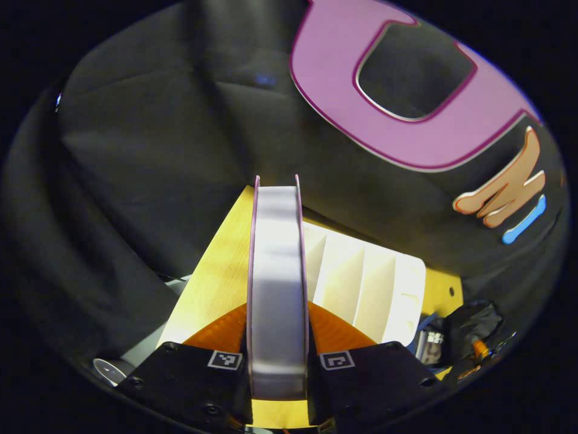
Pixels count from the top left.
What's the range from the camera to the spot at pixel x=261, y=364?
8.0 centimeters.

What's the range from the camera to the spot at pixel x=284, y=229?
14.0 centimeters.

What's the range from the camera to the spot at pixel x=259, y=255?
12.8 centimeters.

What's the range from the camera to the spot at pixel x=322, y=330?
9.4 centimeters.

